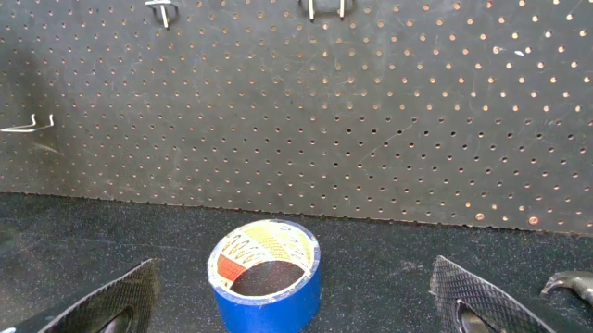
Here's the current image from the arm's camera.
### Teleop check — nudging the hand 300 millimeters forward, would it still be short of the tape roll at pixel x=264, y=262?
No.

### The tape roll at pixel x=264, y=262 on the left side of the tool?
Yes.

